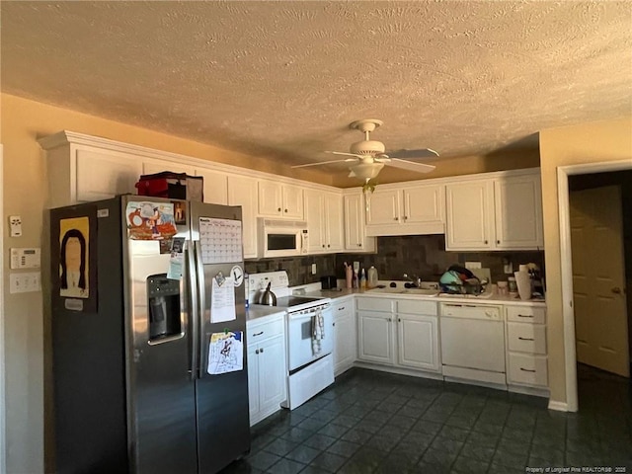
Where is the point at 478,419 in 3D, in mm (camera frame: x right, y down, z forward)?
(1357, 1522, 3332)

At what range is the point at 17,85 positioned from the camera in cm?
231

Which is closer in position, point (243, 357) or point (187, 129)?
point (243, 357)

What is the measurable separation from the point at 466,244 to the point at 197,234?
9.95ft

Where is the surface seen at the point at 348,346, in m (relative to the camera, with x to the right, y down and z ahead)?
(0.37, 1.25, 4.57)

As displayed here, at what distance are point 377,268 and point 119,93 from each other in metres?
3.69

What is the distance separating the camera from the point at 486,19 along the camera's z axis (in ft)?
5.64

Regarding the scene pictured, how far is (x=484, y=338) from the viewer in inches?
156

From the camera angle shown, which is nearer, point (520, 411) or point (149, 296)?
point (149, 296)

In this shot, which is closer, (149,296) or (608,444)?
(149,296)

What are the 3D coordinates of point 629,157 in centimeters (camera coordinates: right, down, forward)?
(248, -63, 316)

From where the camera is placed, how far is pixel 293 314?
3666mm

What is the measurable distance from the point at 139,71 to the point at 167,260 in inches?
41.1

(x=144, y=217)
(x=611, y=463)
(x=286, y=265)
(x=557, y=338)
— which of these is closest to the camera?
(x=144, y=217)

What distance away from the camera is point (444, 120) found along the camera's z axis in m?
3.18

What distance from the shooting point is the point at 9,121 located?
2441 millimetres

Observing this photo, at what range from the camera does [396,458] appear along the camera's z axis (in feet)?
9.07

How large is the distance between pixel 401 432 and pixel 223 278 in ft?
6.12

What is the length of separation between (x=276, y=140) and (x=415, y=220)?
1956 mm

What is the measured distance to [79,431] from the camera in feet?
7.64

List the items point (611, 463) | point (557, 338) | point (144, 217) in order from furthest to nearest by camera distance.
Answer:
1. point (557, 338)
2. point (611, 463)
3. point (144, 217)

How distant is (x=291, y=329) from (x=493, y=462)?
182cm

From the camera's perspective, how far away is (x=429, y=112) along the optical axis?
2945 millimetres
